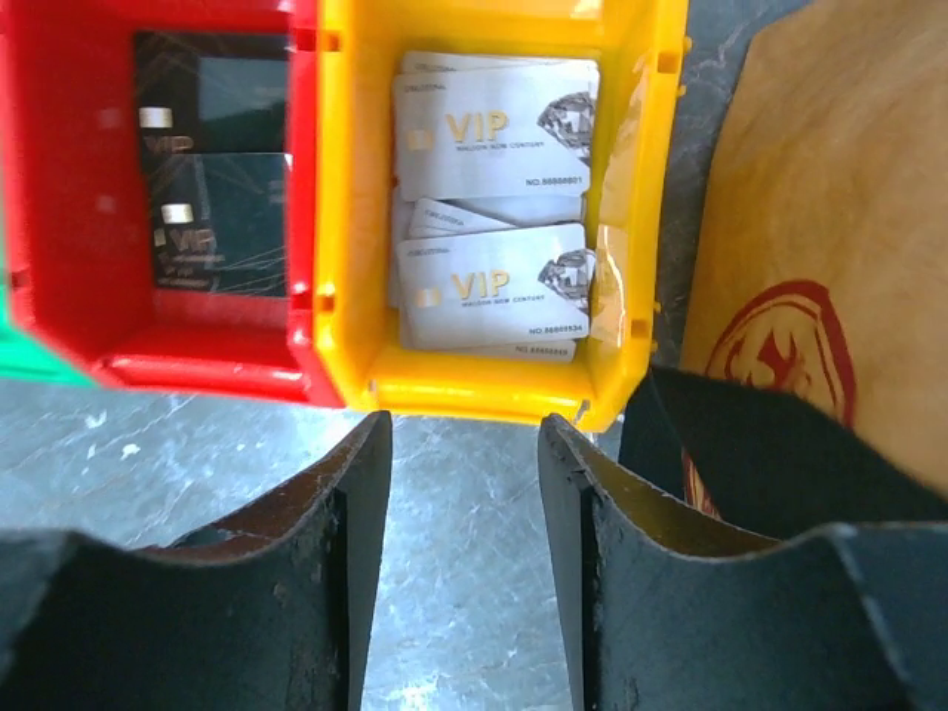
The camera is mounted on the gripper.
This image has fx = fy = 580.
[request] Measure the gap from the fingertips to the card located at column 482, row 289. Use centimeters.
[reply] 13.3 cm
